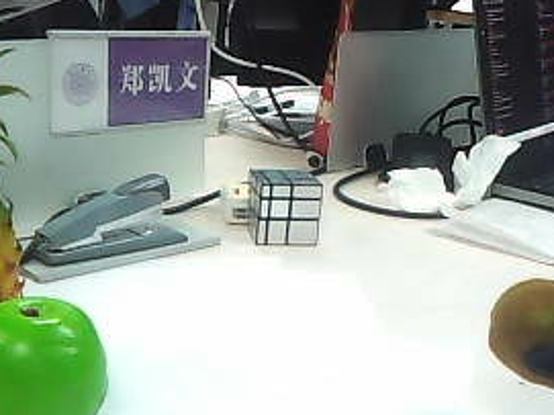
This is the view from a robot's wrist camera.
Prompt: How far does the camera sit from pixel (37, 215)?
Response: 82.2 centimetres

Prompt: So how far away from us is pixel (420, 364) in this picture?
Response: 61.2 centimetres

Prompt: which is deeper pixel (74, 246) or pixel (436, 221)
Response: Pixel (436, 221)

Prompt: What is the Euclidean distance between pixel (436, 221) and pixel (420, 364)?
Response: 34.8 centimetres

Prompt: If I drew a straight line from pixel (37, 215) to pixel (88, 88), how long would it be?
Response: 12.0 centimetres

